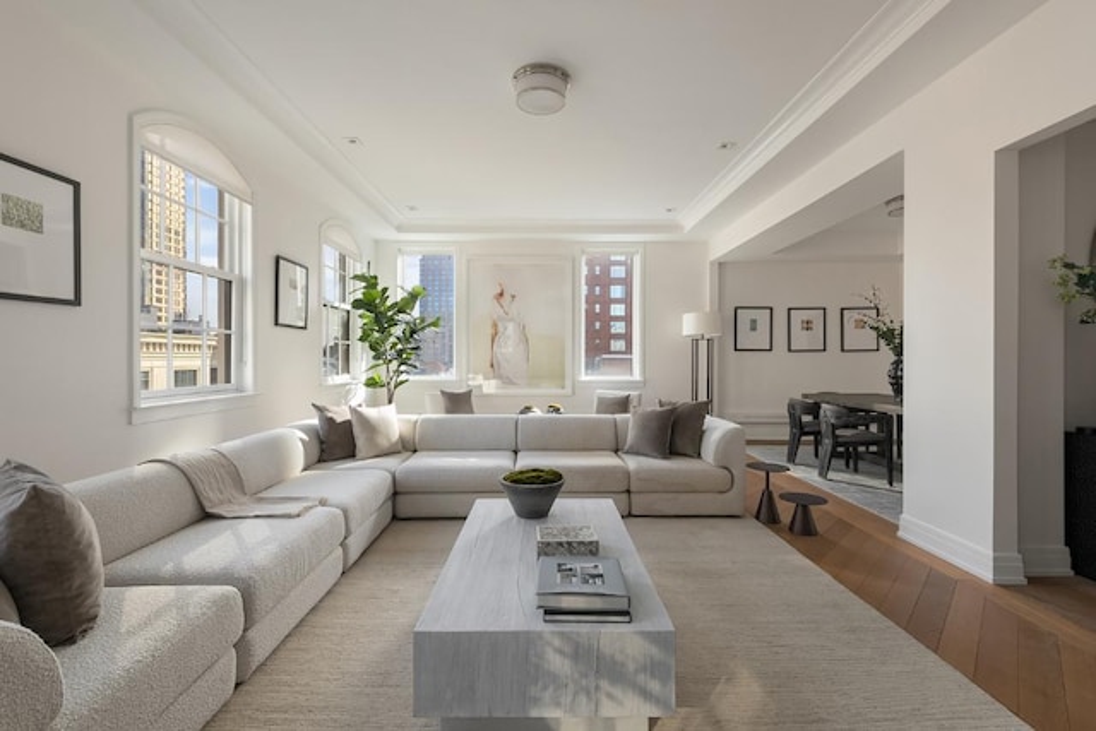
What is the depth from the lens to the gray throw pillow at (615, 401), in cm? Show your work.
Edge pixels: (594, 403), (631, 403)
Real size parallel to the image plane ≈ 35.9 cm
Size in pixels = 631 - 594 = 37 px
Focal length ≈ 550 px
Depth = focal length × real size / size in pixels = 550 × 35.9 / 37 = 533.6 cm
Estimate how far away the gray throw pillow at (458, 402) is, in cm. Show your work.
Edge pixels: (441, 401), (473, 401)
Real size parallel to the image plane ≈ 31.3 cm
Size in pixels = 473 - 441 = 32 px
Depth = focal length × real size / size in pixels = 550 × 31.3 / 32 = 538.0 cm
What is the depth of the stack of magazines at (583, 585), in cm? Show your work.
Edge pixels: (535, 594), (630, 594)
Real size parallel to the image plane ≈ 27.6 cm
Size in pixels = 630 - 535 = 95 px
Depth = focal length × real size / size in pixels = 550 × 27.6 / 95 = 159.8 cm
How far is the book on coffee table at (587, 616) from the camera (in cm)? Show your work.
Edge pixels: (542, 616), (631, 616)
Real size parallel to the image plane ≈ 25.8 cm
Size in pixels = 631 - 542 = 89 px
Depth = focal length × real size / size in pixels = 550 × 25.8 / 89 = 159.4 cm
